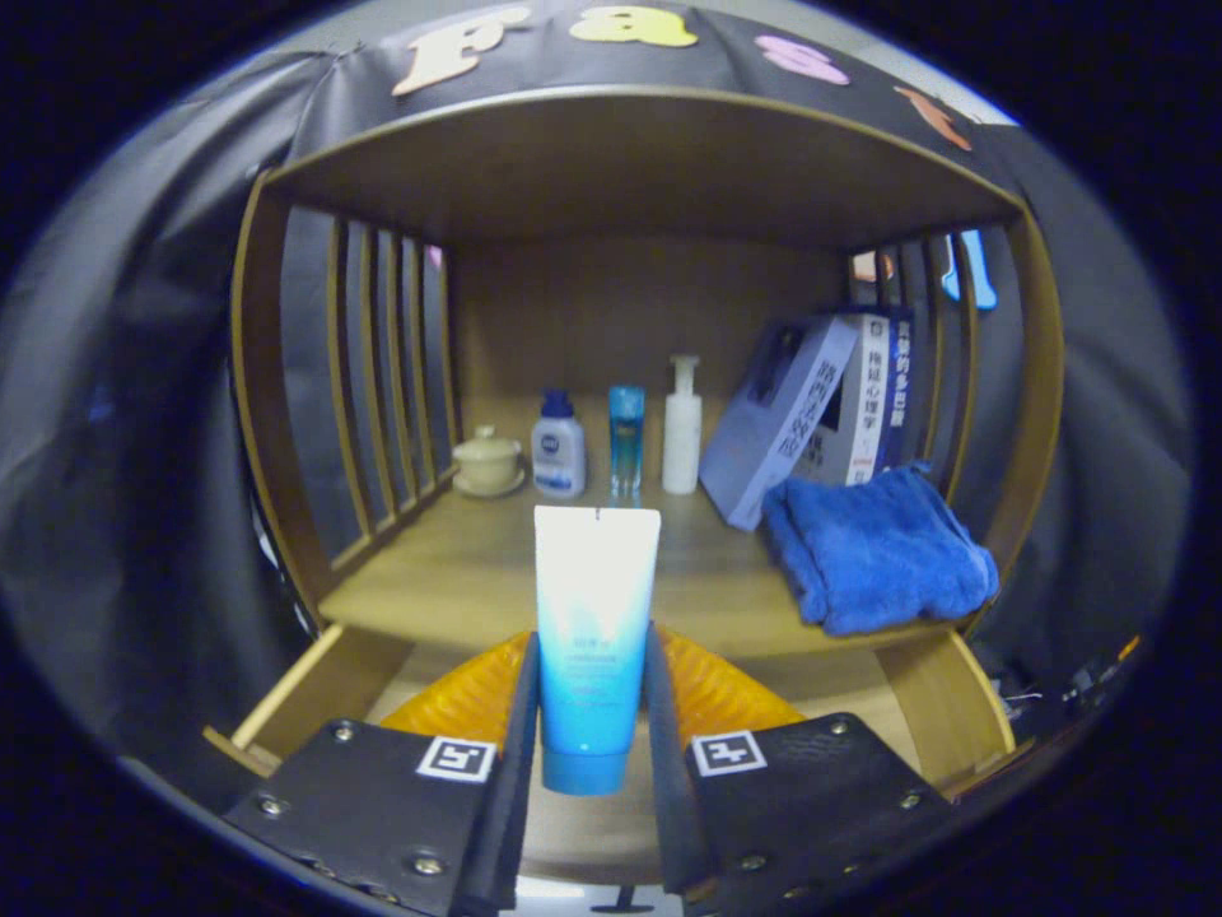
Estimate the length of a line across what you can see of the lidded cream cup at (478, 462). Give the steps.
Physical span ≈ 8.3 cm
Endpoints: (453, 462), (523, 462)
Span in the image = 523 - 453 = 70 px
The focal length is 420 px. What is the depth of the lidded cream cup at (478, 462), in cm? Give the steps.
Depth = focal length · physical span / span in the image = 420 · 8.3 / 70 = 49.8 cm
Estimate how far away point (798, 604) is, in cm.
26.2
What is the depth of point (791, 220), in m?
0.322
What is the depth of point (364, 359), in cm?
32.7
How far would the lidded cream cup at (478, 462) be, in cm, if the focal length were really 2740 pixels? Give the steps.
Depth = focal length · physical span / span in the image = 2740 · 8.3 / 70 = 324.9 cm
